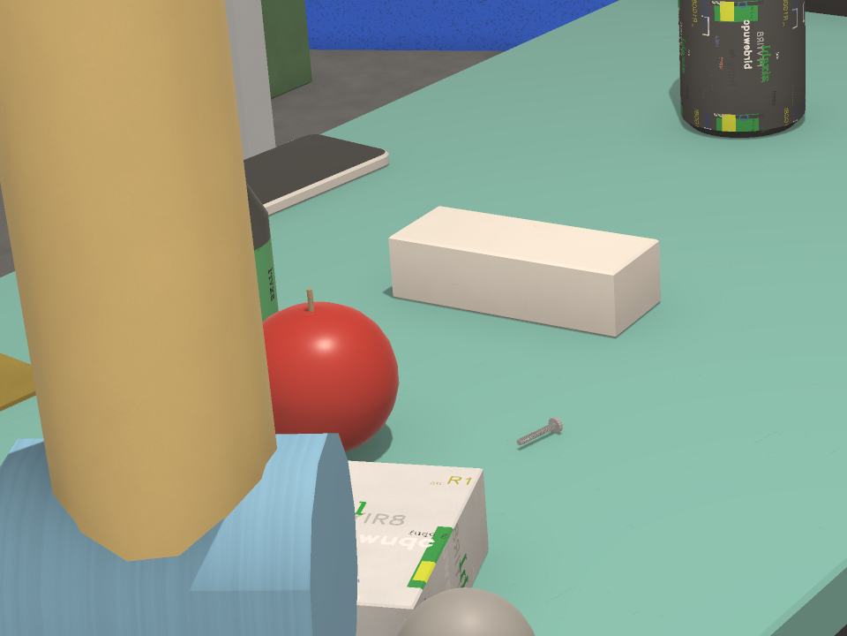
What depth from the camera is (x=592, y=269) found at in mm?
1061

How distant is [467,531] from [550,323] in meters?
0.255

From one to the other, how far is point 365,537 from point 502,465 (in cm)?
14.1

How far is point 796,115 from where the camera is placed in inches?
52.38

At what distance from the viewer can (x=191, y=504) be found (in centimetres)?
61.0

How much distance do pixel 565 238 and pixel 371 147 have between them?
26.5 centimetres

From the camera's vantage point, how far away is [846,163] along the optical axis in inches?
50.14

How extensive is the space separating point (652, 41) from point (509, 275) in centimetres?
48.8

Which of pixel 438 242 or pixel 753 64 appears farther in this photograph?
pixel 753 64

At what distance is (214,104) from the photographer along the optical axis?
0.575 meters

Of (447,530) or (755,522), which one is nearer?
(447,530)

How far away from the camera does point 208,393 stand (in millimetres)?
599

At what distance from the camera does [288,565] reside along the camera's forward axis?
61.0cm

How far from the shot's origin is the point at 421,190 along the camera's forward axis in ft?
4.209

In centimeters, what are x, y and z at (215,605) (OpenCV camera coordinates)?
(-5.8, 8.0, 61.2)

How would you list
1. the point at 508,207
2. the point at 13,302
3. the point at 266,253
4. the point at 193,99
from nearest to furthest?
1. the point at 193,99
2. the point at 266,253
3. the point at 13,302
4. the point at 508,207

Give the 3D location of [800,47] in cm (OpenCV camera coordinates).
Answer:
(22.7, -16.3, 131.9)

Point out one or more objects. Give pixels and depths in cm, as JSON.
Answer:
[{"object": "bolt", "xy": [552, 427], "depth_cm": 97.5}]
